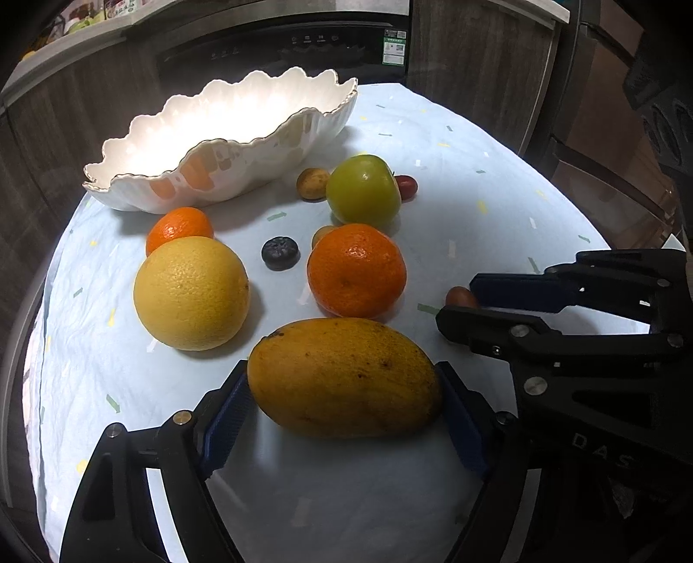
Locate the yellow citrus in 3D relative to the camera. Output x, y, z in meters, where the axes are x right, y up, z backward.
(-0.059, 0.001, -0.090)
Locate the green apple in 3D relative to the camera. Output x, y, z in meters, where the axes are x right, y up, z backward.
(0.011, 0.057, -0.138)
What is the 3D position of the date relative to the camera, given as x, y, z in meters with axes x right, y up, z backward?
(0.058, -0.001, -0.125)
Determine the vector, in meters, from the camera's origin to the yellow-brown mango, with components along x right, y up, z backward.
(0.001, -0.027, -0.084)
